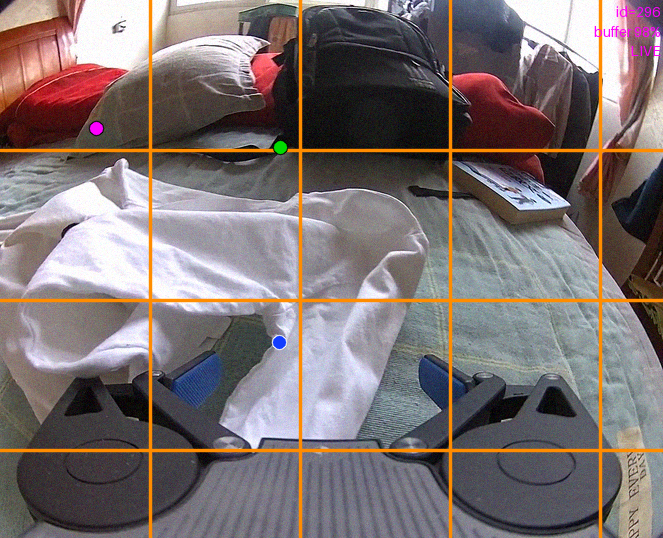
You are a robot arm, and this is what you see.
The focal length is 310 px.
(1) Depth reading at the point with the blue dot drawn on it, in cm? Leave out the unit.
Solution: 18.6
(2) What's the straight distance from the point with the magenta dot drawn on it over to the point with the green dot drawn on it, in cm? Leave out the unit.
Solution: 41.8
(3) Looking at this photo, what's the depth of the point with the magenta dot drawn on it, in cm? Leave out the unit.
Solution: 46.2
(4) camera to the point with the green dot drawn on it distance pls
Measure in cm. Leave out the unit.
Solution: 50.1
